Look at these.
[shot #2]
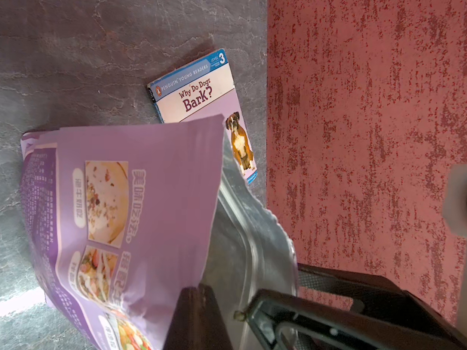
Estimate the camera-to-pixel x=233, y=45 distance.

451 millimeters

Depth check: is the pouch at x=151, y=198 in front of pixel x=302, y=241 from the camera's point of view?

yes

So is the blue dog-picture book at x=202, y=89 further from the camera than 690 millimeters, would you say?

no

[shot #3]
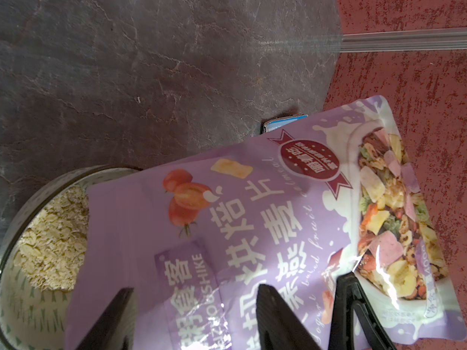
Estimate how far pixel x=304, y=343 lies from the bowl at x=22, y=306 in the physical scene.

157 millimeters

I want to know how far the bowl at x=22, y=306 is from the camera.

135 millimeters

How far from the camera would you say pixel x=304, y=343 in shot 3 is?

73 millimeters

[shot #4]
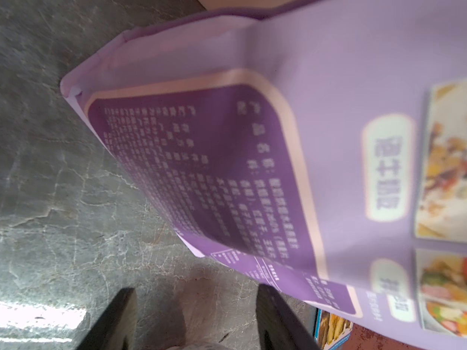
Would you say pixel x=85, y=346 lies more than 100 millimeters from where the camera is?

no

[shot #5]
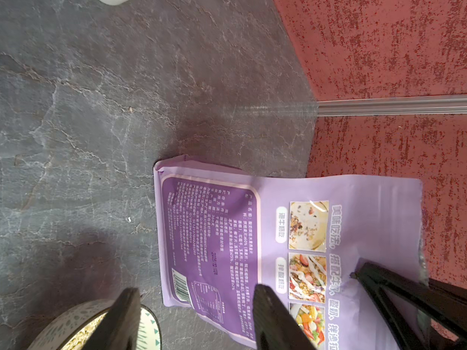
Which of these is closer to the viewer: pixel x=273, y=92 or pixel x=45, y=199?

pixel x=45, y=199

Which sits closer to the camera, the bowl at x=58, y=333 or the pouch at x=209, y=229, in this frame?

the bowl

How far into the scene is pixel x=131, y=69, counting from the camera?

227 millimeters

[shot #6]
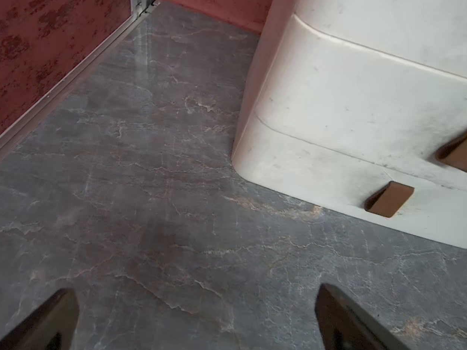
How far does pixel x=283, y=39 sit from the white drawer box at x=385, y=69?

61 millimeters

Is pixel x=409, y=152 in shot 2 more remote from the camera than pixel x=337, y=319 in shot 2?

yes

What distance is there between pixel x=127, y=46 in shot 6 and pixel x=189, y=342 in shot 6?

340 millimeters

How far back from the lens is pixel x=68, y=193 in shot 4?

133 millimeters

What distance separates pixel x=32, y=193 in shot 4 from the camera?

119 millimeters

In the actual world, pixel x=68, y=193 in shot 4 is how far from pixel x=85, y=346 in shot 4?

93 millimeters

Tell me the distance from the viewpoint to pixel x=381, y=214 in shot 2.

508 millimeters

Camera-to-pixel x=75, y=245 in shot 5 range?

201 millimeters

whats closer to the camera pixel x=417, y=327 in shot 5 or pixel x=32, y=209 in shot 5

pixel x=32, y=209 in shot 5

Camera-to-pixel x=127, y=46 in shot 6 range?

331 millimeters

